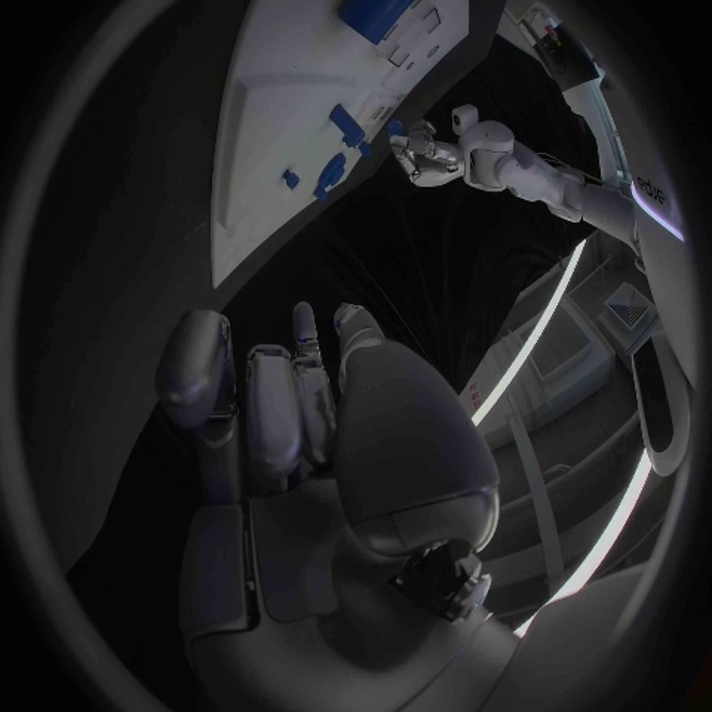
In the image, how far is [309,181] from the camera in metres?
0.266

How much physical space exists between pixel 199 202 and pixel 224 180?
0.030 meters

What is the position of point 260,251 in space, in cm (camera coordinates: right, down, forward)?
(-15.9, -14.6, 31.6)

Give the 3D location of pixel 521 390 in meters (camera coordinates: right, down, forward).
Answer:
(1.891, 0.321, 1.719)

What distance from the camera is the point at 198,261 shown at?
0.163 metres

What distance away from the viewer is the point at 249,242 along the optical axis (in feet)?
0.780

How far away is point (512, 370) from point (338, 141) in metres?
1.785

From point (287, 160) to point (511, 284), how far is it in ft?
4.904

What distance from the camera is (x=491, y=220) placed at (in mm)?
840

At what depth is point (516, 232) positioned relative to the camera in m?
0.881

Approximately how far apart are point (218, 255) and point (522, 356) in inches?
77.03

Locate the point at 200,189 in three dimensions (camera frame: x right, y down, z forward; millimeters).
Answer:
(-110, -98, 104)

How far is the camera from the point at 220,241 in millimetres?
167

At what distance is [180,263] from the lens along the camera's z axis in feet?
0.446

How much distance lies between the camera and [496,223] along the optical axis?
85.1cm

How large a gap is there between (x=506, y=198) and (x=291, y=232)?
1.170 m

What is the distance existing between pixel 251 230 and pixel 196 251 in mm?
85

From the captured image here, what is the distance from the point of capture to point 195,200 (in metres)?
0.107
